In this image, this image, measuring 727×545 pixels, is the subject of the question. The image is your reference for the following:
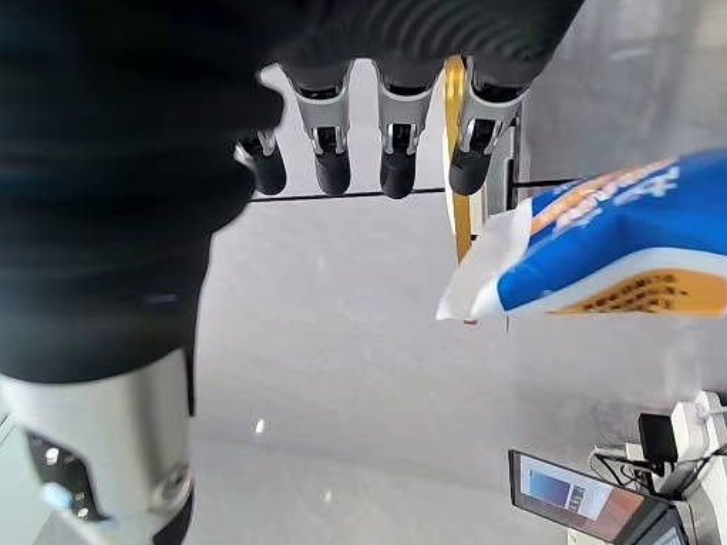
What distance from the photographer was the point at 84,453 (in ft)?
0.34

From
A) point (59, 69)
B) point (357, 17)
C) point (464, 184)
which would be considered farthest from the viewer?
point (464, 184)

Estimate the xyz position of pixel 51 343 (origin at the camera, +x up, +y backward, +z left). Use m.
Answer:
(-0.014, -0.086, 0.059)

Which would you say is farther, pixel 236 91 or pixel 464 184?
pixel 464 184

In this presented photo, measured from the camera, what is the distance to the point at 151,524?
124 mm

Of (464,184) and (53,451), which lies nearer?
(53,451)

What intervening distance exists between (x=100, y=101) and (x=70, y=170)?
1.1cm

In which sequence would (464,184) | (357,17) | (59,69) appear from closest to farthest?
(59,69) < (357,17) < (464,184)

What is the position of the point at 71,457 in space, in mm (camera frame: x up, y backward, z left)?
(-43, -103, 68)

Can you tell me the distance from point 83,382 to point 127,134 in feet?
0.17

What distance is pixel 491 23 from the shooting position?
84mm

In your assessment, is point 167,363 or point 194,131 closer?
point 194,131

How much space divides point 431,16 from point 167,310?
7.9 centimetres

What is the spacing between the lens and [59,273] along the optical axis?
0.08m

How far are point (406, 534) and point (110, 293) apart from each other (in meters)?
1.30

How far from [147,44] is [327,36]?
0.04 metres

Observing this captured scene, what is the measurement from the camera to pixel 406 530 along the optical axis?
46.24 inches

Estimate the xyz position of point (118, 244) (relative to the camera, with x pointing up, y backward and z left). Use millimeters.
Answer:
(5, -78, 42)

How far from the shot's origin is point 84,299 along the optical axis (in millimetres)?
81

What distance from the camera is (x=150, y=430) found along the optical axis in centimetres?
10.7

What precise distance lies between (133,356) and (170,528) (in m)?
0.07

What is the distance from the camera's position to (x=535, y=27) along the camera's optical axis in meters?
0.09

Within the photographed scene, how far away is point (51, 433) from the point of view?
99 millimetres
